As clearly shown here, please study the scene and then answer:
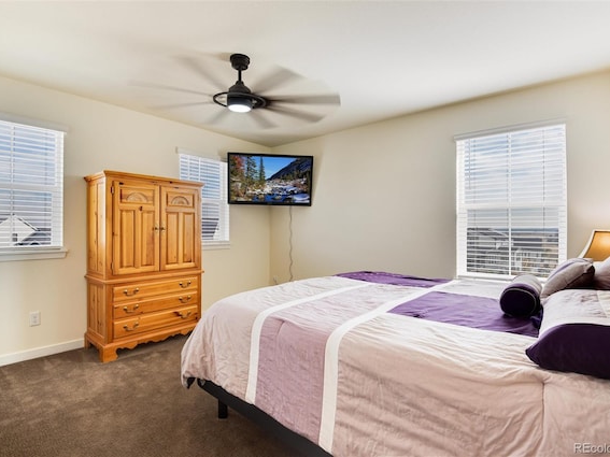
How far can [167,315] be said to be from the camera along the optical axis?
3.35 metres

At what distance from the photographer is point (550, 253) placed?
3033 mm

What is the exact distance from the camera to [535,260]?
122 inches

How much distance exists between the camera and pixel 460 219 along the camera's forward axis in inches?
139

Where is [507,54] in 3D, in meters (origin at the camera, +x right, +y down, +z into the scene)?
(1.58, -1.36, 2.47)

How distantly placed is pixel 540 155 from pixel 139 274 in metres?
4.16

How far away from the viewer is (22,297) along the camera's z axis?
2908mm

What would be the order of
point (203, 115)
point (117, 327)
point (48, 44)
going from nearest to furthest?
point (48, 44) → point (117, 327) → point (203, 115)

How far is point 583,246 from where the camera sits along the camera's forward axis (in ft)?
9.38

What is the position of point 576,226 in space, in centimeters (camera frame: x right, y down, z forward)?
(246, -2, 289)

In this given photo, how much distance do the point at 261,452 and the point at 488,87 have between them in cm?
356

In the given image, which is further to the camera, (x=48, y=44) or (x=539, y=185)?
(x=539, y=185)

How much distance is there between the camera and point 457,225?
351 centimetres

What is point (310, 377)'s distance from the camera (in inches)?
55.1

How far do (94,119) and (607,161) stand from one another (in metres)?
4.98

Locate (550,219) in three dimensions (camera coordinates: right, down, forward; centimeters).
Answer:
(235, -8, 304)

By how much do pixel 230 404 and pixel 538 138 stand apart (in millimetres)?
3547

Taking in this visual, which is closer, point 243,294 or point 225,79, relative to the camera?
point 243,294

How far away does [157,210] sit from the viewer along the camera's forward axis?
331cm

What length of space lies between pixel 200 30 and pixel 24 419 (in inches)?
112

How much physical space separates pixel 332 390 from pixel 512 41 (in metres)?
2.67

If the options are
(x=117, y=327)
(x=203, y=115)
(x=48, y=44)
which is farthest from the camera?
(x=203, y=115)

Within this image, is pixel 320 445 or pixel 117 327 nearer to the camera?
pixel 320 445
